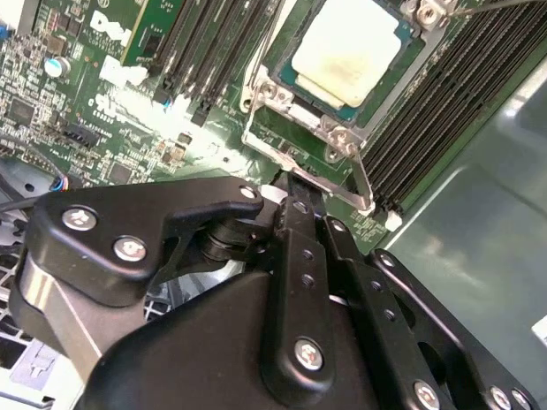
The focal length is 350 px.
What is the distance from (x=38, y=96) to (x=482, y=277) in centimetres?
23.6

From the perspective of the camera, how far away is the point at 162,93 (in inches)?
6.51

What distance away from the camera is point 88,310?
0.214 ft

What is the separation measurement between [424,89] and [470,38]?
31 millimetres

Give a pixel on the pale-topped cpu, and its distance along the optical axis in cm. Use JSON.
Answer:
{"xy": [349, 47], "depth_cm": 16.8}

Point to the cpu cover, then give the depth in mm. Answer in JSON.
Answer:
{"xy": [276, 82], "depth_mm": 177}

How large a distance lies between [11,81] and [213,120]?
0.344ft

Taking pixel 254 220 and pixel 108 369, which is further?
pixel 254 220

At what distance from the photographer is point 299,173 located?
6.09 inches

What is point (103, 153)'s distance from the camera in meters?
0.198

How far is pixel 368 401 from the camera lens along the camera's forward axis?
0.220 feet

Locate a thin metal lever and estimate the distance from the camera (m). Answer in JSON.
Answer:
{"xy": [362, 175], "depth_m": 0.197}

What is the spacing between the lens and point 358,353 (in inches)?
3.05

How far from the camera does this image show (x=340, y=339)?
3.12 inches

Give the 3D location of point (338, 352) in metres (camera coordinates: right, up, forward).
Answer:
(0.014, -0.032, 0.075)

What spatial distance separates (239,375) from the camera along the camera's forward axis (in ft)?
0.198

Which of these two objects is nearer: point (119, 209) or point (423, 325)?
point (119, 209)

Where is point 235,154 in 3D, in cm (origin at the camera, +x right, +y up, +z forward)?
(-2.2, 2.9, 20.0)

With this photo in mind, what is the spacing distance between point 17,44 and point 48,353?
159 mm

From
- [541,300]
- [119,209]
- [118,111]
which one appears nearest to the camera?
[119,209]
